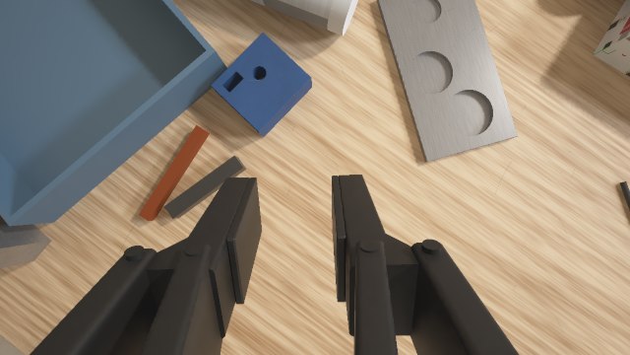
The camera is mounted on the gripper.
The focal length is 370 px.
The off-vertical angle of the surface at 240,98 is 90 deg.
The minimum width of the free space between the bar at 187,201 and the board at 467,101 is 6.6 inches.
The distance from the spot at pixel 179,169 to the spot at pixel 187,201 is 1.3 inches.
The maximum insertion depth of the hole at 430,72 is 0.2 inches.
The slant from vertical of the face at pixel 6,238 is 0 deg.
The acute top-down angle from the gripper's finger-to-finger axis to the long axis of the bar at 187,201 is 35 deg.
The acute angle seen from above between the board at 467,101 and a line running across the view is 74 deg.
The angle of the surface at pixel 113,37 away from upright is 90 deg.
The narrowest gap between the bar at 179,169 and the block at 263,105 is 1.3 inches.
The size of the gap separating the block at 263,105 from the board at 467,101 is 3.3 inches.
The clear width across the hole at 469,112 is 1.8 inches.
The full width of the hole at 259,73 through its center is 0.5 inches.
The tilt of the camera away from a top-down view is 4 deg.
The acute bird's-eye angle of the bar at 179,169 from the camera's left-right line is 58 deg.
